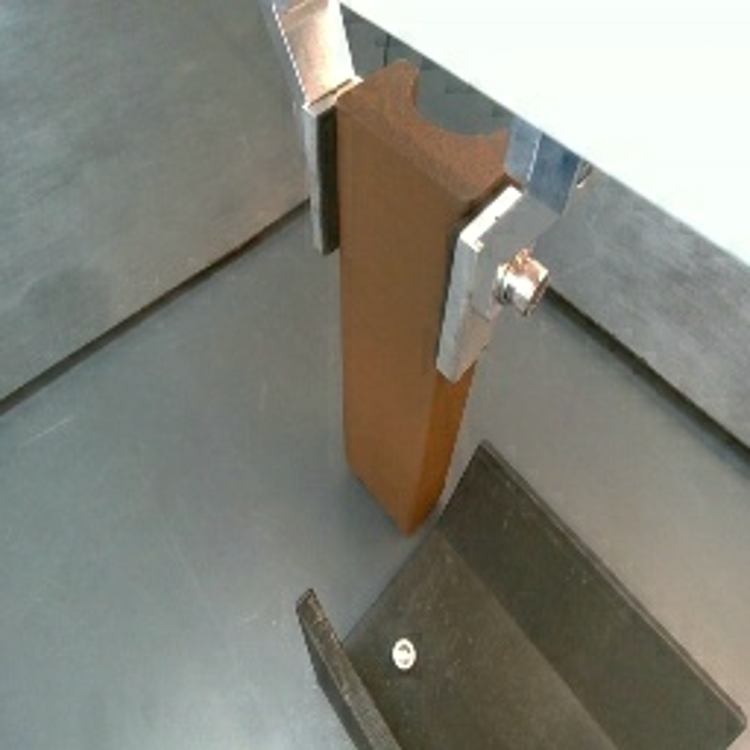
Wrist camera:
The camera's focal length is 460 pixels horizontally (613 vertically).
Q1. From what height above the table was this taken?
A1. 219 millimetres

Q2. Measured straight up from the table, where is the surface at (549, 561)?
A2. 28 millimetres

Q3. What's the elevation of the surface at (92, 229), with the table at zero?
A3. 42 millimetres

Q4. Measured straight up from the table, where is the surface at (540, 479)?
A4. 0 millimetres

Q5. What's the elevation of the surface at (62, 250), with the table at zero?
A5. 40 millimetres

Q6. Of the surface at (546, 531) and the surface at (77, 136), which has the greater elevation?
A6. The surface at (77, 136)

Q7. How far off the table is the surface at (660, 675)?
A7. 30 millimetres

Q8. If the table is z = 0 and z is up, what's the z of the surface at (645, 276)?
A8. 34 millimetres

